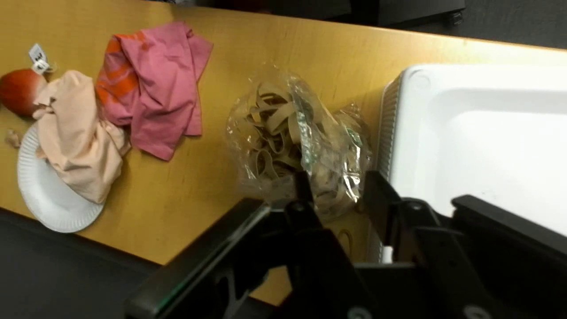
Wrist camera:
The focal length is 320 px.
Query: Distance from camera: which is greater, the pink cloth near 168,88 or the paper plate near 53,199?
Result: paper plate
Query: I'm about to grab the pink cloth near 168,88. How wide is it? I need it in centimetres.
Result: 17.0
Query: What's the distance to the peach cloth near 81,137 from the camera position? I need it in centimetres.
Result: 52.9
